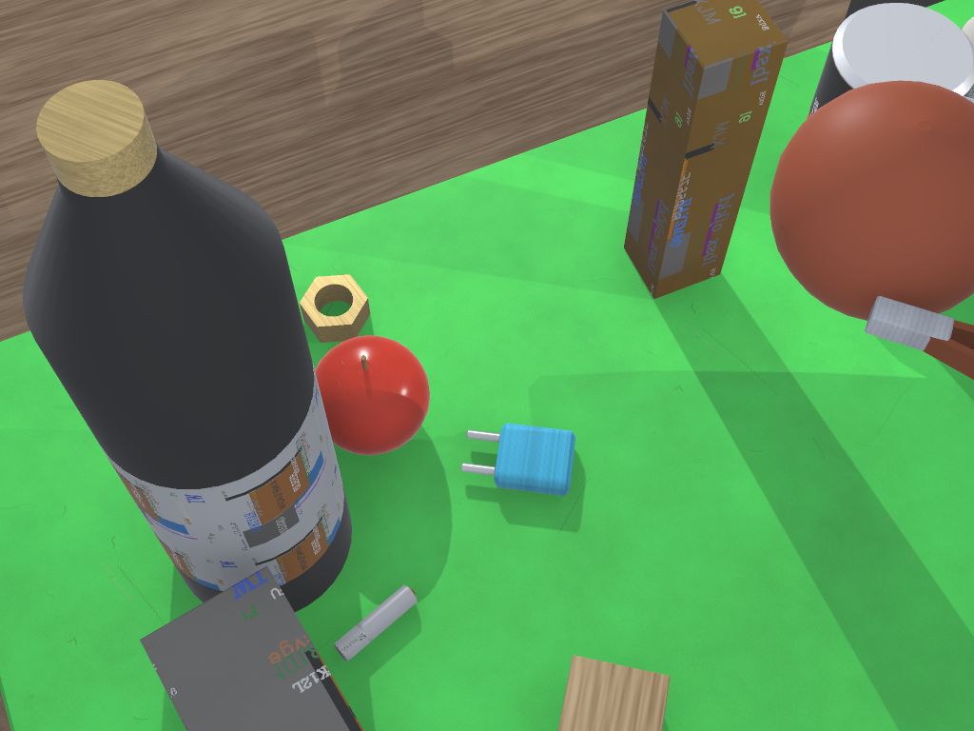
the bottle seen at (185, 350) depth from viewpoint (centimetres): 39
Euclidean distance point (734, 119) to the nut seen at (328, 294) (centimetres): 24
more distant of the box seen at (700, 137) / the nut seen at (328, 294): nut
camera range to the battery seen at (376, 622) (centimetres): 59
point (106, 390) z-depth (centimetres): 40
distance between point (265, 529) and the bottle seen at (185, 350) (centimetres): 14
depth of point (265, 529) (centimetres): 51
